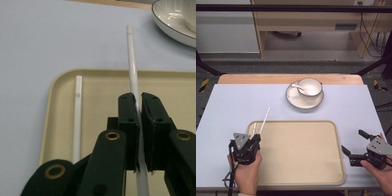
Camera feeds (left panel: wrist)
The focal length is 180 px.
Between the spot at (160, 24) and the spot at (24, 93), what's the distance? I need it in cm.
23.9
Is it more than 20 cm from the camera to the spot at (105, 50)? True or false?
True
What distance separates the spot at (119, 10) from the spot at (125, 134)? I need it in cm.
36.9
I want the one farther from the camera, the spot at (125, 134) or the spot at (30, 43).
spot at (30, 43)
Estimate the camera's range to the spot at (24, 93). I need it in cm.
20.2
